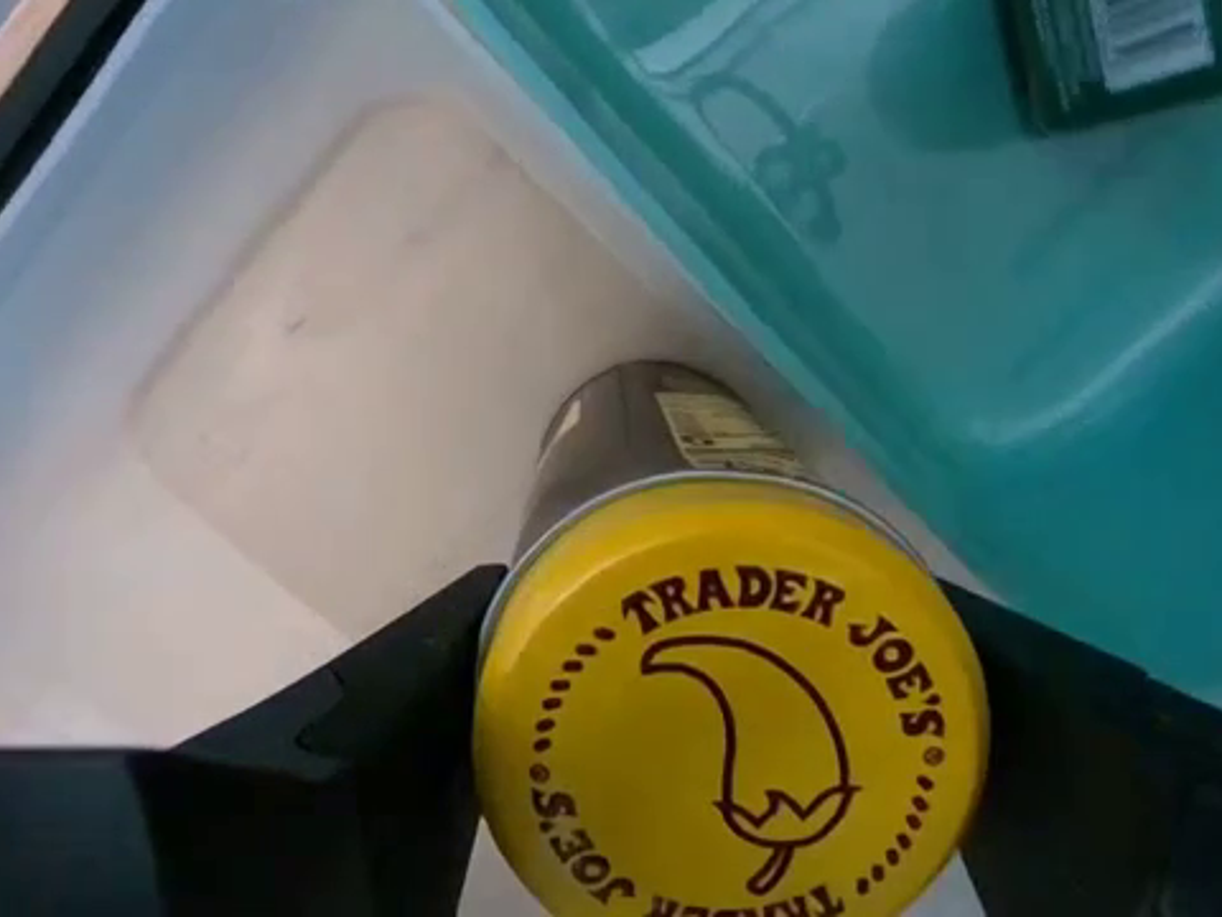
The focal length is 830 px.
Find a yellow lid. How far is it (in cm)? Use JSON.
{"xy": [734, 696], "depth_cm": 7.3}
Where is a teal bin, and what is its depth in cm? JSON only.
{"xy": [1090, 317], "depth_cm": 17.8}
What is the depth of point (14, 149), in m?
0.15
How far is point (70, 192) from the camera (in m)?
0.12
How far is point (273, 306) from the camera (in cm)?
17.8
